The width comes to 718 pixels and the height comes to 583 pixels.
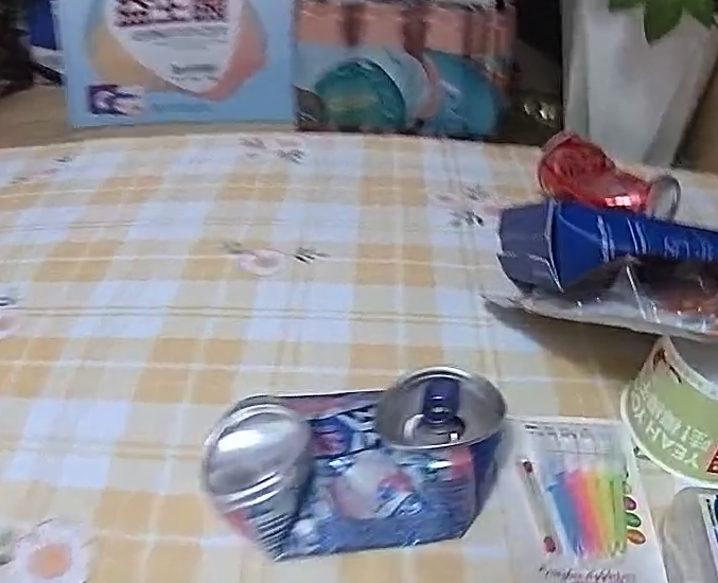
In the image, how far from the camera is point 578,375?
333mm

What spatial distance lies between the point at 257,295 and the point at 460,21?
331 mm

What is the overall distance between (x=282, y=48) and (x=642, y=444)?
1.736 ft

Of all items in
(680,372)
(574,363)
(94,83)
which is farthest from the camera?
(94,83)

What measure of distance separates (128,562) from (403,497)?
115mm

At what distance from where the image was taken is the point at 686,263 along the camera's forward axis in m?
0.281

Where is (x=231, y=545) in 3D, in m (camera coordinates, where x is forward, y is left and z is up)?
(0.242, 0.052, -0.099)

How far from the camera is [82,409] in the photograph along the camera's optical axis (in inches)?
11.86

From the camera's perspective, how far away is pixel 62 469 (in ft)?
0.886

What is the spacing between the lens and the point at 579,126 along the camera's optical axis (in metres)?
0.646

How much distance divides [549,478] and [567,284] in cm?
9.1

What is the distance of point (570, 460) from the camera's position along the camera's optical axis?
282 mm

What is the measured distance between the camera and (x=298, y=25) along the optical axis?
57.4cm

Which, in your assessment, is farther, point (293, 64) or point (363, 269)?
point (293, 64)

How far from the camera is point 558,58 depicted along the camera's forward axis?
2.624 feet

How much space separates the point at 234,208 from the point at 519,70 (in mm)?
502

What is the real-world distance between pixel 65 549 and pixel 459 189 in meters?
0.385

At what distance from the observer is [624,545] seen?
244mm

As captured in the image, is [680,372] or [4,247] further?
[4,247]

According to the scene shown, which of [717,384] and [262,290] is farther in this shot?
[262,290]

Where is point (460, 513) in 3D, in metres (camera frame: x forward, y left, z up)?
(0.248, -0.040, -0.088)

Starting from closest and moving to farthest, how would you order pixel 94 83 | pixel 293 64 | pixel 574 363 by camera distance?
pixel 574 363 → pixel 293 64 → pixel 94 83

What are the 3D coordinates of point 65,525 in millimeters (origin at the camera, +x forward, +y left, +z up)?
(245, 127, -93)
